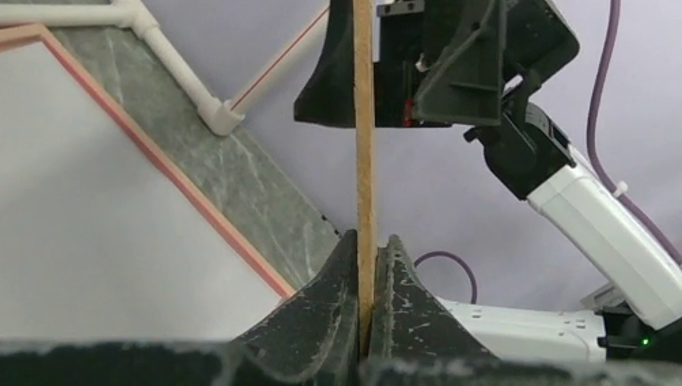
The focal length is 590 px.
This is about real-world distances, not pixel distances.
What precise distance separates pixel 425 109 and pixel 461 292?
62.7 cm

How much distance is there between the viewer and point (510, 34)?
1.470 feet

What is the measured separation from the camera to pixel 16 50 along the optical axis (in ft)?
2.167

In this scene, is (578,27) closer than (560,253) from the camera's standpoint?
Yes

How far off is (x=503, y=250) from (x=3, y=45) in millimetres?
677

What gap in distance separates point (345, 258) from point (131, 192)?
0.584 meters

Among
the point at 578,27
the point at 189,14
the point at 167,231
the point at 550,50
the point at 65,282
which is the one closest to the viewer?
the point at 550,50

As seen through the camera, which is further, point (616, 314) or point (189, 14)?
point (189, 14)

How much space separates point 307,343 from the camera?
3.19 inches

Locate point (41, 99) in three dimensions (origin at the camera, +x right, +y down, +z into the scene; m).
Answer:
(-0.312, -0.098, 0.646)

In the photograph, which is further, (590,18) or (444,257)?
(444,257)

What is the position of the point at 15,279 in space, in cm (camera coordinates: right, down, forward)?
(-26.9, 7.1, 51.9)

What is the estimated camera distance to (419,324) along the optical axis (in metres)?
0.087

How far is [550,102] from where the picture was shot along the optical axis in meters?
0.758

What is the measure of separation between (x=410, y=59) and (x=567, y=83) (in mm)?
393

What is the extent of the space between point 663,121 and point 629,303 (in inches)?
13.37

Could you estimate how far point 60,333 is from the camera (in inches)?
20.44

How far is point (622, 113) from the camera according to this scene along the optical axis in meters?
0.747

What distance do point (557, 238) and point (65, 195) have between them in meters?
0.624

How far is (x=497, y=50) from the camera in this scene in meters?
0.384

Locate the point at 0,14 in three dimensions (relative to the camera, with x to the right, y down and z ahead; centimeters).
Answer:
(-35.7, -18.9, 64.9)

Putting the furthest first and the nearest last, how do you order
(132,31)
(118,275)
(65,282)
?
(132,31) > (118,275) > (65,282)

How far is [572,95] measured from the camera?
745mm
